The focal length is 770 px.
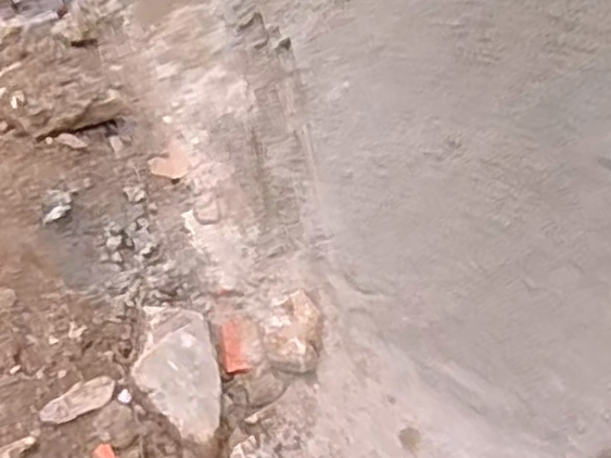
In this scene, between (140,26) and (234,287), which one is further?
(140,26)

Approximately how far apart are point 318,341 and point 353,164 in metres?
0.395

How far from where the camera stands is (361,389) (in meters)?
1.558

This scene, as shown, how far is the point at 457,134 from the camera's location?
5.093 ft

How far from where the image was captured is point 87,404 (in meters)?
1.435

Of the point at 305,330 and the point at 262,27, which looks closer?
the point at 305,330

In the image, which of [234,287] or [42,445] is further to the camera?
[234,287]

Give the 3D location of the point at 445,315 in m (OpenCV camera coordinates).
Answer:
(0.278, 0.171, 1.526)

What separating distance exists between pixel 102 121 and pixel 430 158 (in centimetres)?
78.5

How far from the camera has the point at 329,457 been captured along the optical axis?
4.957 feet

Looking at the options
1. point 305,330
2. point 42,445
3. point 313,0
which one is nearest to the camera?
point 42,445

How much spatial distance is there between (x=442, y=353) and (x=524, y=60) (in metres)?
0.599

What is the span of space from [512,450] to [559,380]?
0.521 feet

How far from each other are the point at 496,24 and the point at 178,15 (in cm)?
104.1

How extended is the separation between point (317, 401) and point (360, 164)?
51.3 cm

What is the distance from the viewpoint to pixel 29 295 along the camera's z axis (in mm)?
1526

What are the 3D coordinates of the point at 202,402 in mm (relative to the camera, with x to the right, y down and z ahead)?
(-202, 339, 1500)

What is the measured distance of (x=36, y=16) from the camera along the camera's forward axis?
245.2 cm

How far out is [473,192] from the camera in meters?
1.520

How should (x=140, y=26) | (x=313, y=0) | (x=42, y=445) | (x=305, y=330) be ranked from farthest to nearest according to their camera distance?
1. (x=140, y=26)
2. (x=313, y=0)
3. (x=305, y=330)
4. (x=42, y=445)

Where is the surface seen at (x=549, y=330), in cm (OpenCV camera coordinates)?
(45.6, 18.9, 143.5)

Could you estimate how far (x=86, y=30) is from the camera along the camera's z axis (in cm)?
205.5

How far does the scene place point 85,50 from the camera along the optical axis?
205.6 cm
